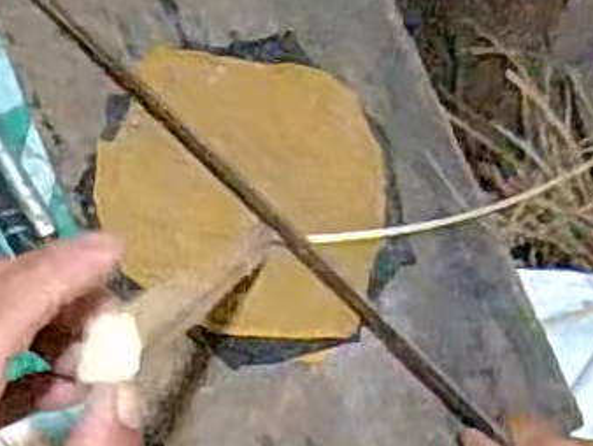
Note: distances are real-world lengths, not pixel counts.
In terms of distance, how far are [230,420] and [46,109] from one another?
200mm

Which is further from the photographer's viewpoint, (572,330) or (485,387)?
(572,330)

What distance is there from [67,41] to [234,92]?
0.10m

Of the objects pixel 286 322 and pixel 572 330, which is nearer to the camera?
pixel 286 322

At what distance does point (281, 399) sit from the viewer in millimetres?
573

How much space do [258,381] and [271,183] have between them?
0.354 feet

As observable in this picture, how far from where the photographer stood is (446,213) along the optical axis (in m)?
0.59

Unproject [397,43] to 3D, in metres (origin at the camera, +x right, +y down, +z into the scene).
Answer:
(0.056, -0.100, 0.611)

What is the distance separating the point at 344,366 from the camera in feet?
1.90

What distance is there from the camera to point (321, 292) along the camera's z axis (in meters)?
0.58

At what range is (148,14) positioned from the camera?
2.006ft

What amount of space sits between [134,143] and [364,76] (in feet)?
0.44

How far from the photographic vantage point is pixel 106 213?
1.861 feet

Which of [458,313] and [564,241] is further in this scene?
[564,241]

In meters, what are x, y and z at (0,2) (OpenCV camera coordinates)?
(-0.169, -0.126, 0.611)

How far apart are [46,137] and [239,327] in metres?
0.15

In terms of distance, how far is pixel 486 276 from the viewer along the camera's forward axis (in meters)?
0.59

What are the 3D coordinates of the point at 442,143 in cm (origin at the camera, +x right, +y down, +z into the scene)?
(8.1, -4.4, 60.7)

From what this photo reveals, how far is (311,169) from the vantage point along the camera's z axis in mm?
594

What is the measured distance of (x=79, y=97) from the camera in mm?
597

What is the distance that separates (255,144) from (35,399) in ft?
1.05
